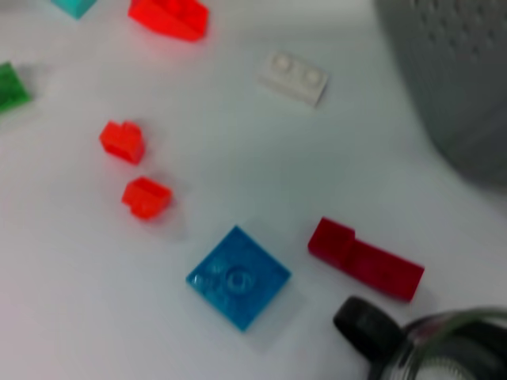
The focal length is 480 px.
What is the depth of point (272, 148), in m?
0.229
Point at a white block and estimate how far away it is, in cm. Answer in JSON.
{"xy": [292, 77], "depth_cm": 23.1}
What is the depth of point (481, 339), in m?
0.193
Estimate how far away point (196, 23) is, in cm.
23.3
